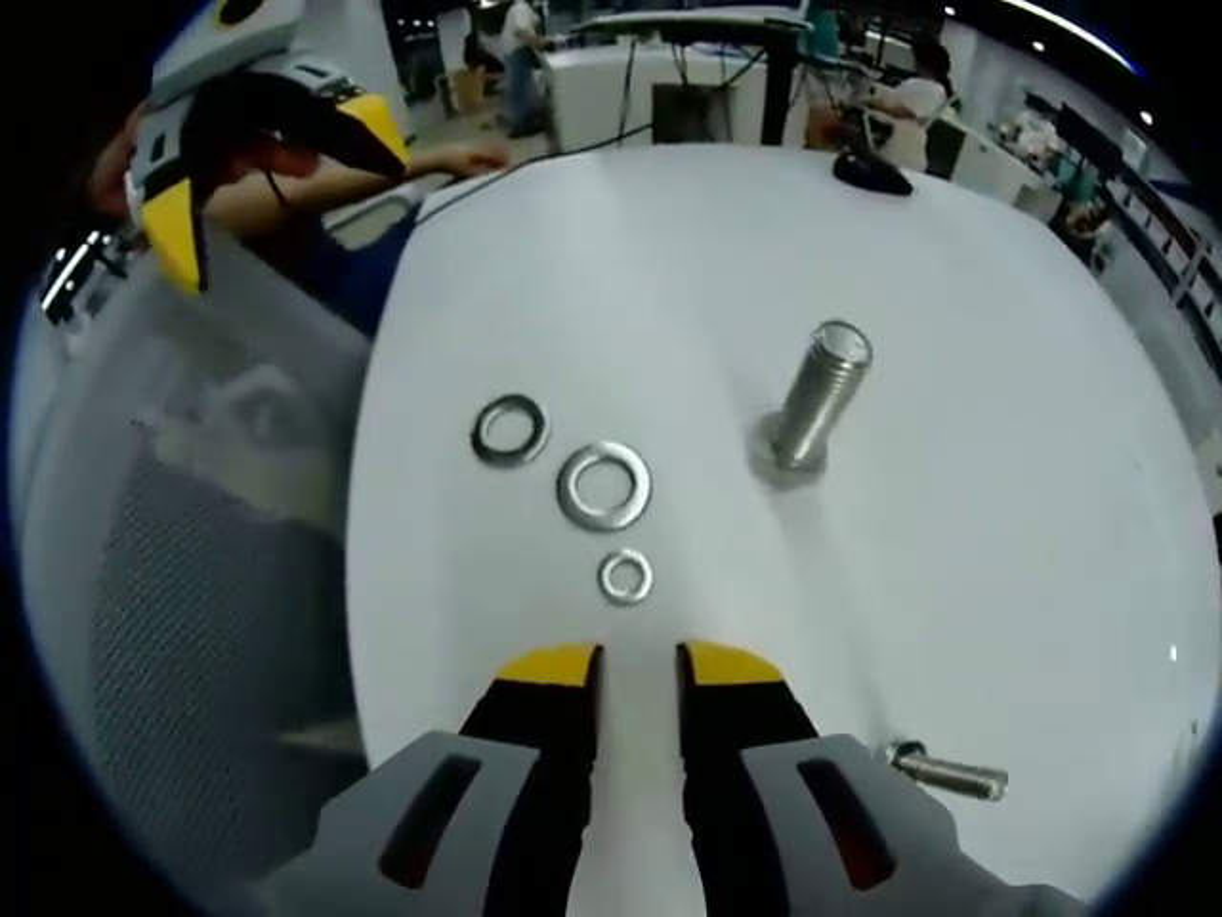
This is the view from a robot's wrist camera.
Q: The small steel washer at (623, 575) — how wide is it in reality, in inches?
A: About 0.7 inches.
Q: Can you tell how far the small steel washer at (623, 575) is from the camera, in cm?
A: About 13.8 centimeters.
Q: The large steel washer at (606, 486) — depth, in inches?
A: About 6.1 inches.
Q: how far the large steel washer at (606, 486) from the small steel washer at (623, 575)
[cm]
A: About 3.6 centimeters.
